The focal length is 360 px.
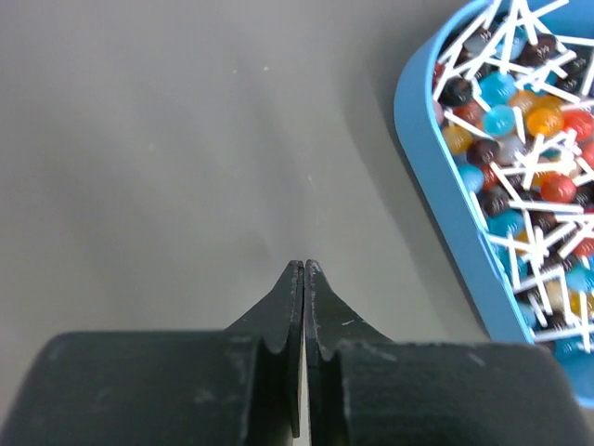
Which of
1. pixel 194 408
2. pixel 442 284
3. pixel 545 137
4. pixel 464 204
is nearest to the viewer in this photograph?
pixel 194 408

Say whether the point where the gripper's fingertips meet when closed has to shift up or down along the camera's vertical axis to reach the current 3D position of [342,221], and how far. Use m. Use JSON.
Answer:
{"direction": "up", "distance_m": 0.020}

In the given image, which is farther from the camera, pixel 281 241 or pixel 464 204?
pixel 281 241

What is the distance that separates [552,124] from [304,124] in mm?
117

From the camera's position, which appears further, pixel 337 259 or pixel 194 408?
pixel 337 259

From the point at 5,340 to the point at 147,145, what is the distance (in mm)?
112

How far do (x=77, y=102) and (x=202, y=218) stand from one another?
2.98 inches

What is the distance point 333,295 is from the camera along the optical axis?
0.106 m

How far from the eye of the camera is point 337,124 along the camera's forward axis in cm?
17.9

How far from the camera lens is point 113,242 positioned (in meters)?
0.169

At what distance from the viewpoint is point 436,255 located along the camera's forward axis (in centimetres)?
19.3

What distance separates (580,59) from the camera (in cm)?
16.5

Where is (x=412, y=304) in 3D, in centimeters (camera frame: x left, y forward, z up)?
(-5.9, 19.4, -4.3)

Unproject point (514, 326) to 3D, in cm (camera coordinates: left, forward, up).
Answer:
(-9.5, 16.1, -4.6)

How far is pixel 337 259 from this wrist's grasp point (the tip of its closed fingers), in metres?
0.040

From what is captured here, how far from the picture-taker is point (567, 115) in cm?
17.1

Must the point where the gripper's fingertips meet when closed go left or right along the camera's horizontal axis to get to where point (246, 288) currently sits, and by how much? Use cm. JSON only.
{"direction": "left", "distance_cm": 2.8}

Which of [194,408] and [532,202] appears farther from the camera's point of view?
[532,202]

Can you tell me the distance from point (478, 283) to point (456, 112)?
0.083m

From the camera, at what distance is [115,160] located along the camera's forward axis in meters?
0.166

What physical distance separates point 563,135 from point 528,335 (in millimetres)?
95

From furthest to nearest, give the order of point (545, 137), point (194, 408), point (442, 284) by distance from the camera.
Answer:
point (442, 284) → point (545, 137) → point (194, 408)

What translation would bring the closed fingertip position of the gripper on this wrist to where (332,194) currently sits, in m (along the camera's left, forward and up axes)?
(-0.015, 0.033, 0.034)

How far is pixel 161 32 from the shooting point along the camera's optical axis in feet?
0.537

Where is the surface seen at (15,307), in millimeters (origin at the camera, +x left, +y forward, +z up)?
(132, 166, -38)

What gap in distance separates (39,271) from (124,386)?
0.561 ft

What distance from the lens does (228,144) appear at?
0.566ft
